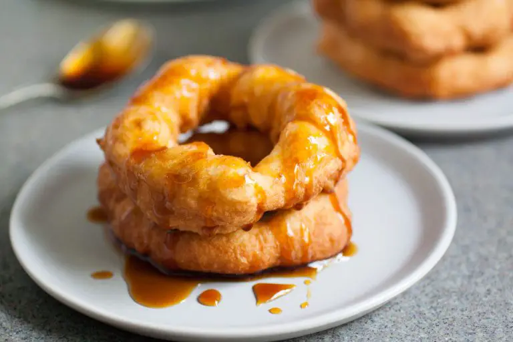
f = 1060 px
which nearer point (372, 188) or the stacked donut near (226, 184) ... stacked donut near (226, 184)
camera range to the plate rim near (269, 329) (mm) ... 363
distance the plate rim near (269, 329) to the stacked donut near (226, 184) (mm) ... 53
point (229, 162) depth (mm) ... 380
